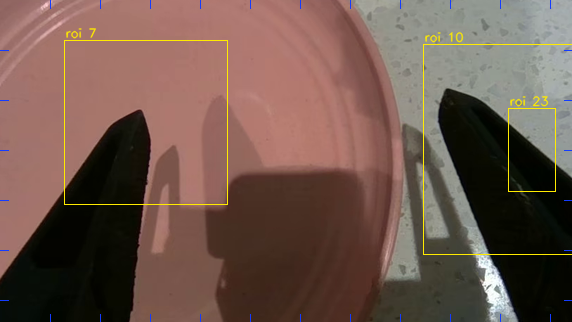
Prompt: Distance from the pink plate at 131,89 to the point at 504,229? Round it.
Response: 0.14 meters.

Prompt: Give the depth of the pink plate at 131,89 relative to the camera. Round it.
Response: 0.18 meters.

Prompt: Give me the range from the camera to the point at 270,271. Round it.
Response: 0.15 meters.

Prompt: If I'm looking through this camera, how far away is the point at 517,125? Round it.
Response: 0.16 meters.

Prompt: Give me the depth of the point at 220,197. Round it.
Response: 0.16 meters.

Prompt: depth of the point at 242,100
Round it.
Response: 0.17 meters.

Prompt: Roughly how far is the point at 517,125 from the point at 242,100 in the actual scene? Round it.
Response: 0.10 meters.

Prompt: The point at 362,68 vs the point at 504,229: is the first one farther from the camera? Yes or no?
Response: Yes.

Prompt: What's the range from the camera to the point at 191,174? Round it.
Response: 0.17 meters.

